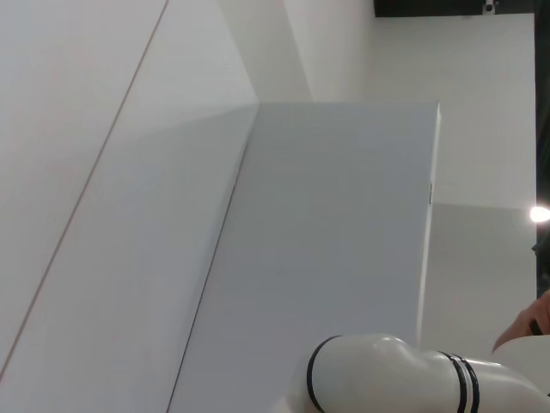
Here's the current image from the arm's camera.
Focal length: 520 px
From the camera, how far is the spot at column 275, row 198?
About 107 cm
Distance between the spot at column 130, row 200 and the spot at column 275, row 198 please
About 39 cm
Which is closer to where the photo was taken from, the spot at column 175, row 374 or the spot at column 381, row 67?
The spot at column 175, row 374
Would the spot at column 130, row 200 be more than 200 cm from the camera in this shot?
Nope
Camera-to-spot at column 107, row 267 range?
About 71 cm
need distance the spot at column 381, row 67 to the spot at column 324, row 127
About 158 cm
